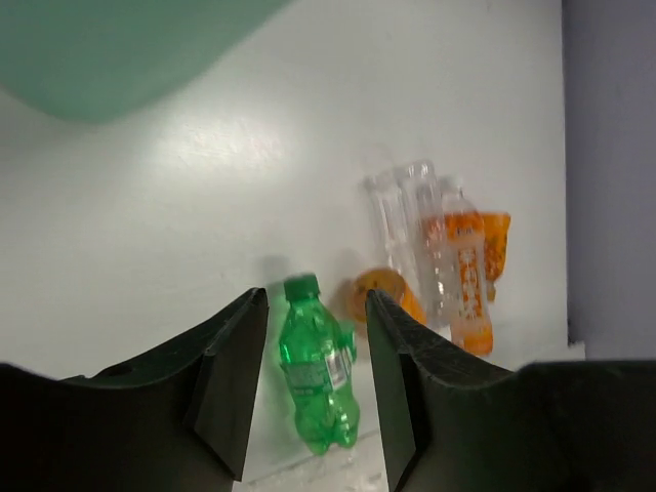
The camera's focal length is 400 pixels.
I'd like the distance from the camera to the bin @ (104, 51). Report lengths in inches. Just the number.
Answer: 10.9
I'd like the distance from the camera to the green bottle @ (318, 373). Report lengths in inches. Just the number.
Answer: 13.3
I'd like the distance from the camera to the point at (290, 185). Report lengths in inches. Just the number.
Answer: 15.2
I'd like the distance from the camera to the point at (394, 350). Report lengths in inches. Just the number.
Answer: 3.5
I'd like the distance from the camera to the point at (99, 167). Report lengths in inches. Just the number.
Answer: 11.4
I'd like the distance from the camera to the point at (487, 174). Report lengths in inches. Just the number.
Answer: 23.0
